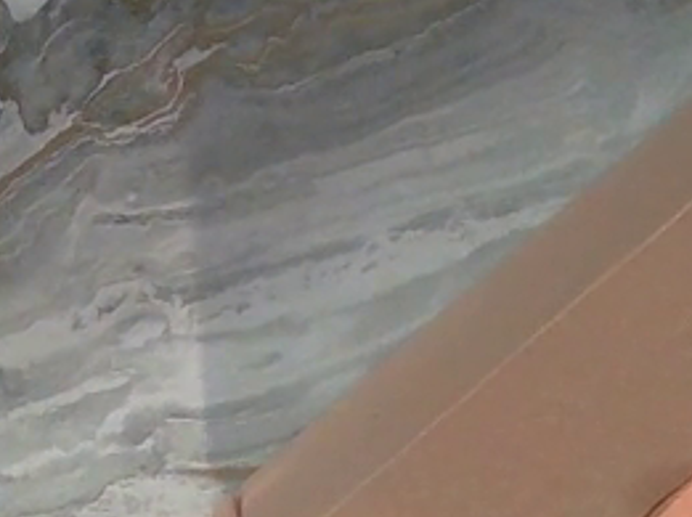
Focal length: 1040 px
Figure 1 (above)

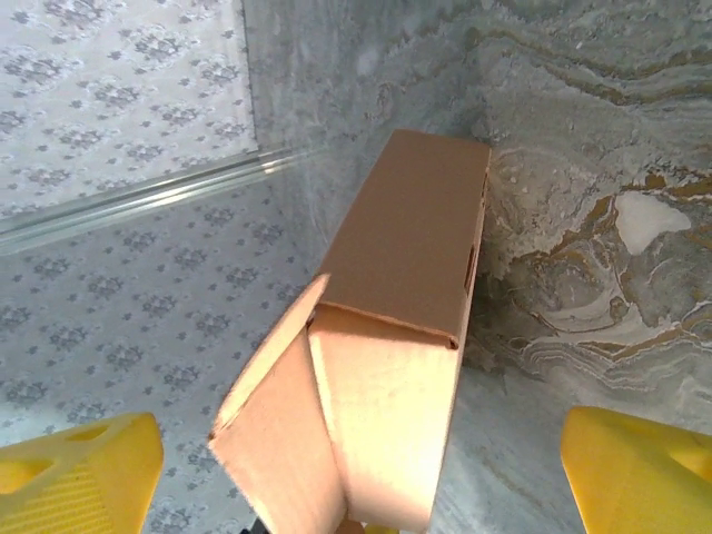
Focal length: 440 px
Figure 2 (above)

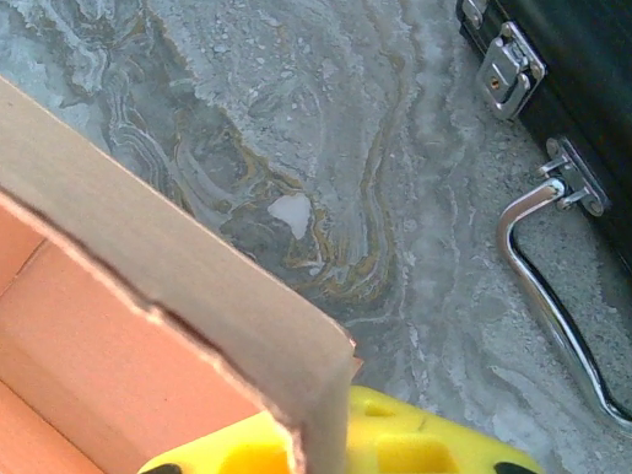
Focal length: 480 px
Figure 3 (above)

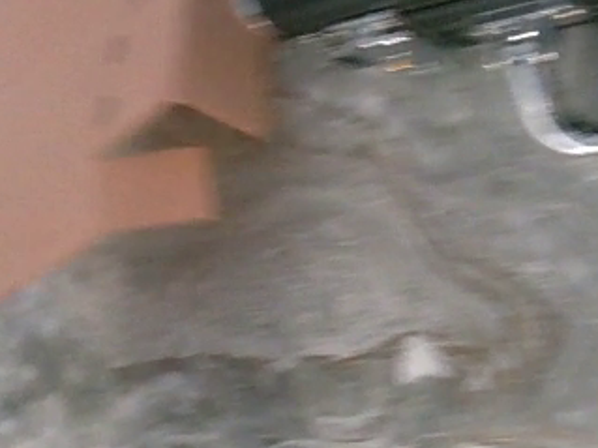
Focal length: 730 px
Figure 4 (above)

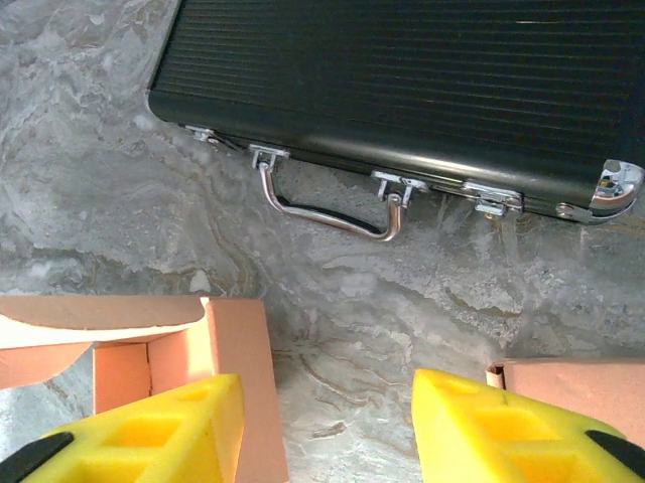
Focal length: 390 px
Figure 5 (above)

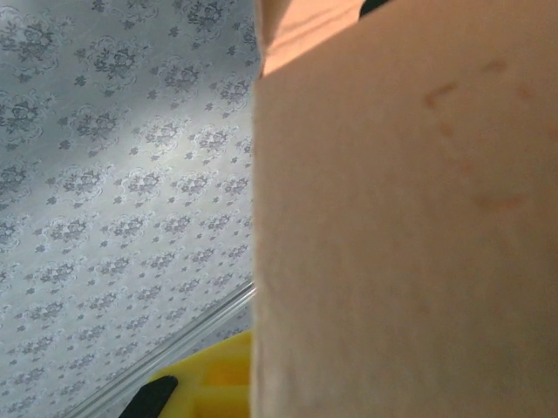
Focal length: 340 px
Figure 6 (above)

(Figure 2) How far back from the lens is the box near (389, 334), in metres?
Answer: 0.107
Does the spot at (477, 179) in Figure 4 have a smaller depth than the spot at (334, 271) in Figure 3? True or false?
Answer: False.
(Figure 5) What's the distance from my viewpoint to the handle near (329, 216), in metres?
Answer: 0.256
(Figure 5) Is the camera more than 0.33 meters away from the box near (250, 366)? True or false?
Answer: False.
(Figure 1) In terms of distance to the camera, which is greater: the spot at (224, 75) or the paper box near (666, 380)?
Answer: spot at (224, 75)
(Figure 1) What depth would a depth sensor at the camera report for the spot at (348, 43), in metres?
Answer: 0.227
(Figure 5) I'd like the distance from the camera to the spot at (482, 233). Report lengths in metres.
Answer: 0.222
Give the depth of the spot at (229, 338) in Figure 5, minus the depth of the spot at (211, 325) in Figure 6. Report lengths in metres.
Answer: -0.622
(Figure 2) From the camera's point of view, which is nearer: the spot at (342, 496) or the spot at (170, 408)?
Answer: spot at (342, 496)
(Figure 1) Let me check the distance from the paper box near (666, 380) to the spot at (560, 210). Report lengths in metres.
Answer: 0.108
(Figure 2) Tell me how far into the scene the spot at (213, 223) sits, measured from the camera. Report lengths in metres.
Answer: 0.722
